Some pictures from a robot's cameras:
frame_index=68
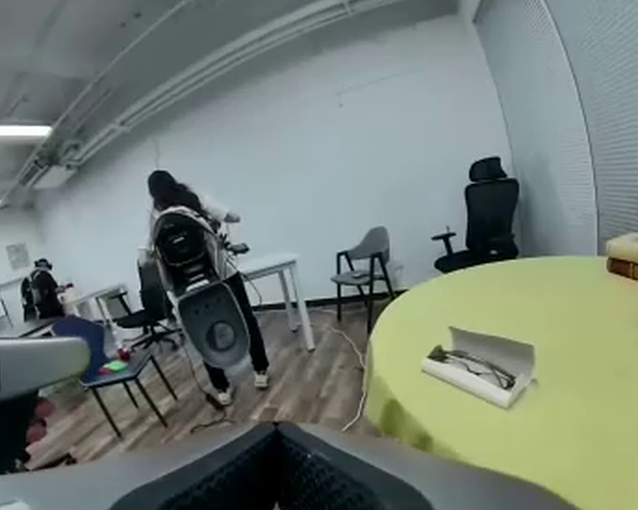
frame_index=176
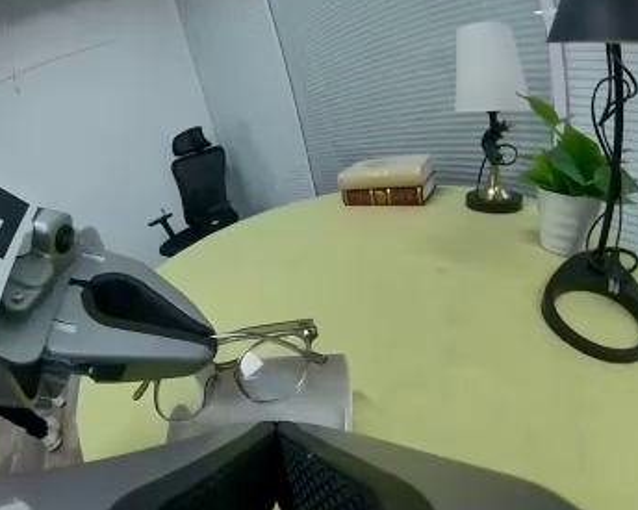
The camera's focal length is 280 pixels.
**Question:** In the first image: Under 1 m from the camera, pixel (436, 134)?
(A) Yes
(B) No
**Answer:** B

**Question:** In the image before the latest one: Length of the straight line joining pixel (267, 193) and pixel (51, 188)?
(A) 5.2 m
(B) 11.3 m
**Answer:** A

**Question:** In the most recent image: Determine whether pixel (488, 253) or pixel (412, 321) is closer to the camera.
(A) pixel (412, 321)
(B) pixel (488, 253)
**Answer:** A

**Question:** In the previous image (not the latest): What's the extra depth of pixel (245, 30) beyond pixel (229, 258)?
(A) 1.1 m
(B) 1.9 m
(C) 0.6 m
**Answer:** A

